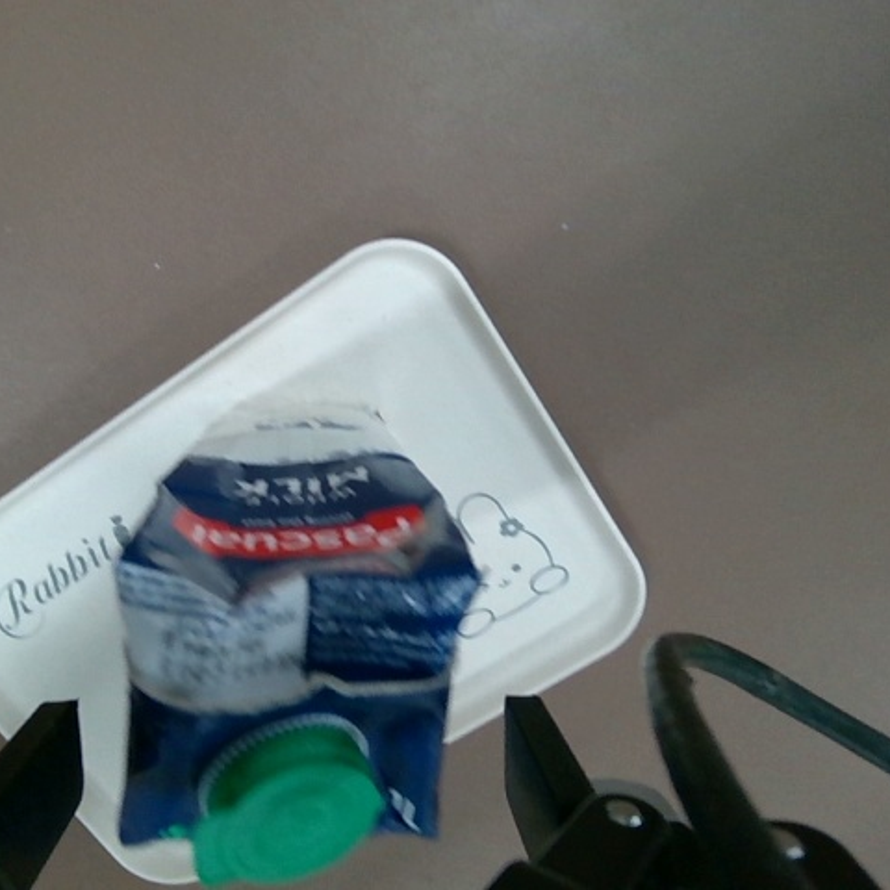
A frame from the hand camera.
the tray at (12, 607) distance along gripper axis = 18.1 cm
sideways offset of the tray at (12, 607) from fingertips = Left: 14.7 cm
